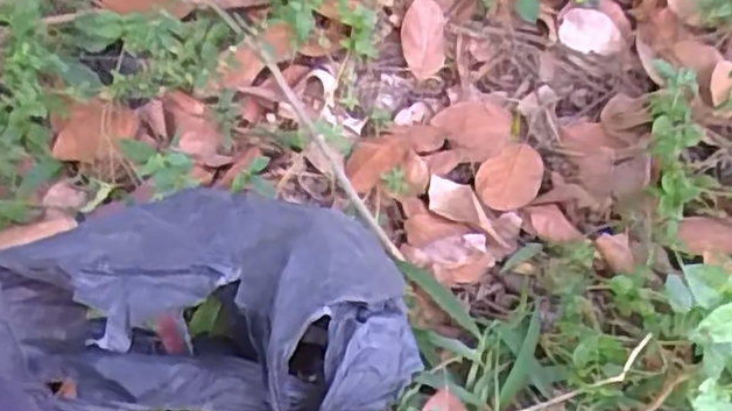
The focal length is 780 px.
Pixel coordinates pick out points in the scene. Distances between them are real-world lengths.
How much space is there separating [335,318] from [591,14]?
1.998ft

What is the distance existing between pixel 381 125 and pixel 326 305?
400mm

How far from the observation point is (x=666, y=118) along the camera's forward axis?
808mm

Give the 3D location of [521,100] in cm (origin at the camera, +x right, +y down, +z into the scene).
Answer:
(18.3, -12.3, 90.7)

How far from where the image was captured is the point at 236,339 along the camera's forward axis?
0.66m

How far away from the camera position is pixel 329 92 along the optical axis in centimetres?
88.7

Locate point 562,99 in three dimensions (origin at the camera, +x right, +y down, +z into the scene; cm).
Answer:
(23.7, -12.8, 92.8)

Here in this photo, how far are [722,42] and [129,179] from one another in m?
0.73

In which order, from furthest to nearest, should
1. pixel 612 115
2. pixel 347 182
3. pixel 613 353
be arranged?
pixel 612 115
pixel 347 182
pixel 613 353

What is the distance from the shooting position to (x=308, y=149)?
0.81m

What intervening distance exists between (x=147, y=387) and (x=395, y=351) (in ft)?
0.54

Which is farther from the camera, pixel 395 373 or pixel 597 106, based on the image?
pixel 597 106

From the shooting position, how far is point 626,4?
0.99 metres

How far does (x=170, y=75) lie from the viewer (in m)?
0.77

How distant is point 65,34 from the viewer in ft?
2.97

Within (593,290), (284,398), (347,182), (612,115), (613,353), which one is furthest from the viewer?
(612,115)

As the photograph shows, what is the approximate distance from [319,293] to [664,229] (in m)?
0.37

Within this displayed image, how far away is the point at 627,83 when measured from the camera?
940 millimetres

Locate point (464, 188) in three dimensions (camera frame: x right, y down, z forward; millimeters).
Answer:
(105, -19, 828)

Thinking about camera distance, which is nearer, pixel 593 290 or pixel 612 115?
pixel 593 290

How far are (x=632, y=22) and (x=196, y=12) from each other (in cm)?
54.1

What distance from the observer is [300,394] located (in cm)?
51.8
